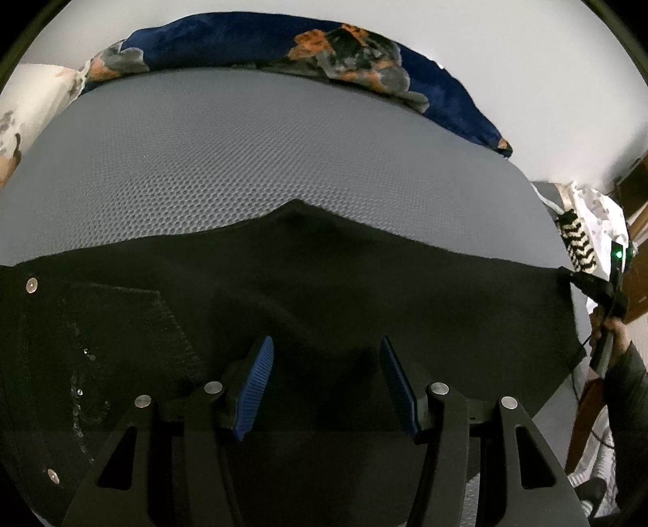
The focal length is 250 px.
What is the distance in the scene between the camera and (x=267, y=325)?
133 millimetres

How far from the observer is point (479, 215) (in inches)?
11.84

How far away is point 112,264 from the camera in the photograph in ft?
0.37

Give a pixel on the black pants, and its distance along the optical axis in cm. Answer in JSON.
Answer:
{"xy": [324, 284], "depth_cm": 16.0}

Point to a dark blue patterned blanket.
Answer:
(284, 44)

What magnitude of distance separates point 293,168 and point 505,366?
0.27 m

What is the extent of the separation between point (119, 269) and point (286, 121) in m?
0.24

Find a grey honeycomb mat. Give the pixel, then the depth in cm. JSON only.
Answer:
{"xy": [243, 162], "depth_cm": 20.4}

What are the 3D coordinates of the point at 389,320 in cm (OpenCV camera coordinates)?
(4.3, 3.1, 16.1)

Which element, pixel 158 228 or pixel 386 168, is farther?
pixel 386 168

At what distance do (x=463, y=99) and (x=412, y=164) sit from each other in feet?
1.09

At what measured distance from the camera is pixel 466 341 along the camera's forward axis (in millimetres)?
171

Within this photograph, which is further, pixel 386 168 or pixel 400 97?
pixel 400 97

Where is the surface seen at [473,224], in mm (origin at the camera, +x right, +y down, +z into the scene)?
(195, -63, 282)

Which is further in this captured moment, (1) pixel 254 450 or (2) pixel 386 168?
(2) pixel 386 168

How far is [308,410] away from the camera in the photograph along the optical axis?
0.12 metres

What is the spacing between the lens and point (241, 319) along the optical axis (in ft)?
0.43

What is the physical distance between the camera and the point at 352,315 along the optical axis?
0.15 metres

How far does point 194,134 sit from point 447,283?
28.3cm

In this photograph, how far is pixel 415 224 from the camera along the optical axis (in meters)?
0.24
